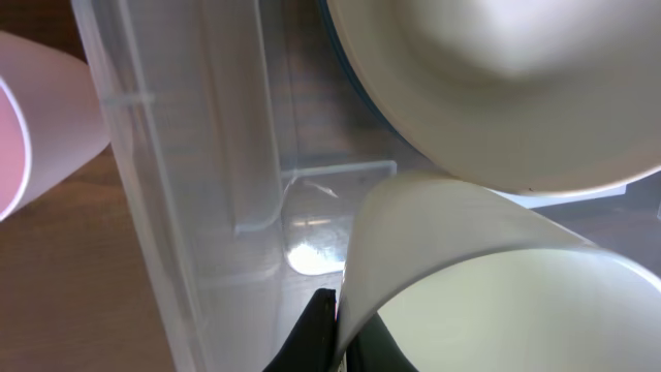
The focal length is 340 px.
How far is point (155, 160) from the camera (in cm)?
19.0
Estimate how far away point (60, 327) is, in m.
0.214
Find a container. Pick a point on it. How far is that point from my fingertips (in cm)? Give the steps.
Where the fingertips would meet: pixel (329, 305), depth ≈ 9.5 cm
Container: pixel (255, 150), depth ≈ 19.5 cm
Ahead = object depth − fingertip depth = 19.5 − 9.5 = 10.0 cm
Right of the fingertips ≈ -4.4 cm
Down from the fingertips ≈ -5.5 cm
Distance = √(ahead² + right² + down²) = √(10.0² + (-4.4)² + (-5.5)²) = 12.2 cm
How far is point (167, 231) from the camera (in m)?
0.205
